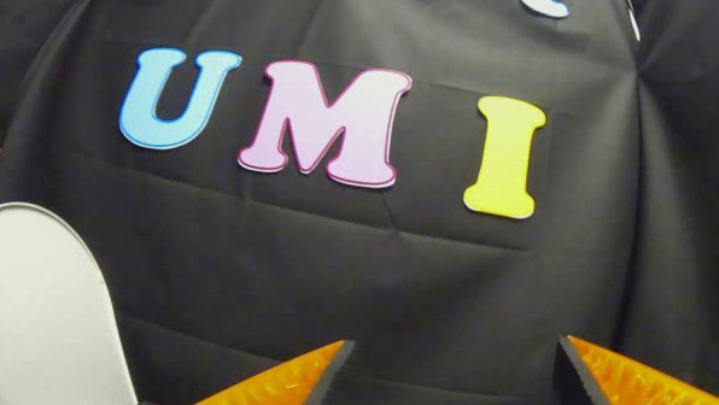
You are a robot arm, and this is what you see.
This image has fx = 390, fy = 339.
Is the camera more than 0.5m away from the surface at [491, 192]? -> Yes.
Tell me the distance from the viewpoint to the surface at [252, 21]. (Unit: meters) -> 0.994
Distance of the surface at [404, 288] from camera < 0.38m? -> No.
